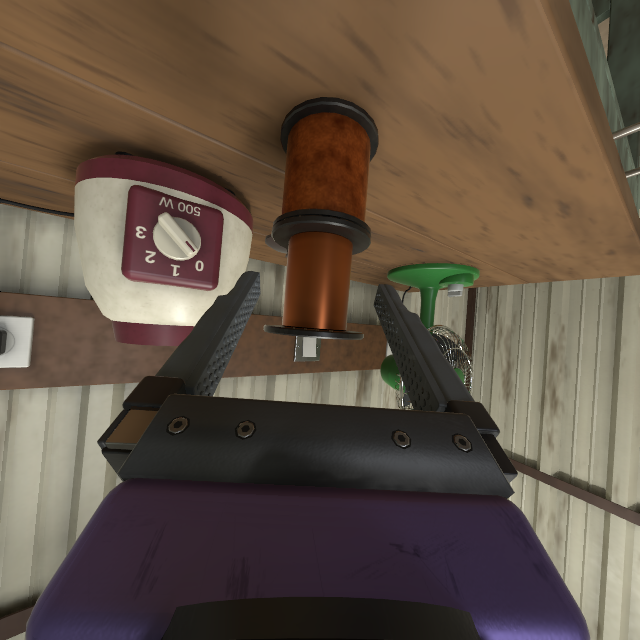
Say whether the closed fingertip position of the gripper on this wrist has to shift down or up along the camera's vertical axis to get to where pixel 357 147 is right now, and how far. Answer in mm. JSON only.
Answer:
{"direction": "up", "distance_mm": 101}

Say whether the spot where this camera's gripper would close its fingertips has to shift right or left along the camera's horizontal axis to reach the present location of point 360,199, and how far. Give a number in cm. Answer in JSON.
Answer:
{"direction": "right", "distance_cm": 3.1}

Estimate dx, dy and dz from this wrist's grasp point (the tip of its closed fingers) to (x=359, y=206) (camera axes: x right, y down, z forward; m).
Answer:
(0.030, -0.061, 0.007)

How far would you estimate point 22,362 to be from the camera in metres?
0.392

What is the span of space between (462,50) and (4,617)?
0.932 m

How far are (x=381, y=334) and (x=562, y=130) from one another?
2.377 ft

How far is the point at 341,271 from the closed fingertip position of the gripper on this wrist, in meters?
0.023

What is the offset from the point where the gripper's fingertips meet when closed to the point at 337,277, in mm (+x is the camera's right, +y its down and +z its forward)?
(13, -9, 5)

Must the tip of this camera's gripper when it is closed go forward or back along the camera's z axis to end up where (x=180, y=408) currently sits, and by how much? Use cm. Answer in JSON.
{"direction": "back", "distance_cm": 10.9}

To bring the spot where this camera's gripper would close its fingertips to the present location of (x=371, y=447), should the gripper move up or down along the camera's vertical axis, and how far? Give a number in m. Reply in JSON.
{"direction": "down", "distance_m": 0.051}

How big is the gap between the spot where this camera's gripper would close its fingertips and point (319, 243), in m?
0.032

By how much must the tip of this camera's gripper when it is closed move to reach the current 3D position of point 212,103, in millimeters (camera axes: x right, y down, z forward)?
(-76, -133, 3)

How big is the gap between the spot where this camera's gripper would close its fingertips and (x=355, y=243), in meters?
0.053

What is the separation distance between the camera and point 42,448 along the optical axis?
440 millimetres

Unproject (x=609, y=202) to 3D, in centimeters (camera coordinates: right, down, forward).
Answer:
(30.3, -12.3, 24.9)

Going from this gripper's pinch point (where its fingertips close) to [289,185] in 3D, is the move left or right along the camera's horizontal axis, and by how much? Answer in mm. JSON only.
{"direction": "left", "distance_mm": 22}

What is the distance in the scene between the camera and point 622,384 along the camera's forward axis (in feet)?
2.730

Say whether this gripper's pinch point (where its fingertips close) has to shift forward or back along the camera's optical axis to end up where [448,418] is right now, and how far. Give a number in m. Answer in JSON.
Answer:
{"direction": "back", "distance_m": 0.103}

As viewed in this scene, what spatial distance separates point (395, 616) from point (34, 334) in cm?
62.1

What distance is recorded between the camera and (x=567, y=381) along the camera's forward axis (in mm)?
961
